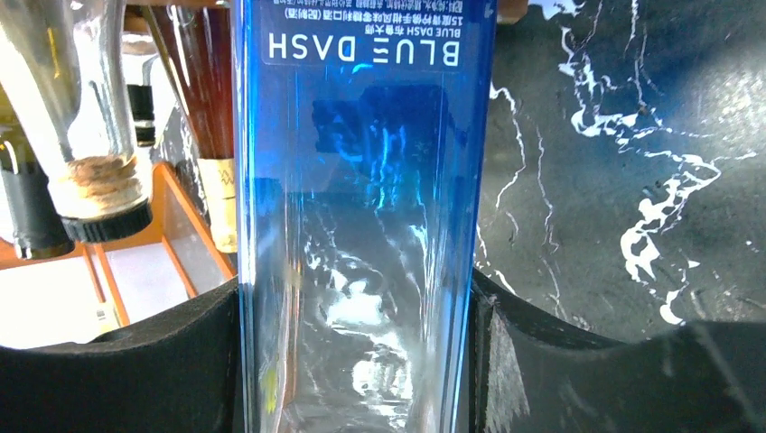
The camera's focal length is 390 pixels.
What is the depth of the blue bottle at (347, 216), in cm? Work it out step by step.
True size ≈ 5.6 cm
Endpoints: (240, 216), (475, 216)
Size in pixels = 475 − 240 = 235 px
Distance = focal length × true size / size in pixels = 390 × 5.6 / 235 = 9.3 cm
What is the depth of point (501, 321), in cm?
8.2
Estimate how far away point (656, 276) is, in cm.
19.5
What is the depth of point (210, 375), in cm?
8.5
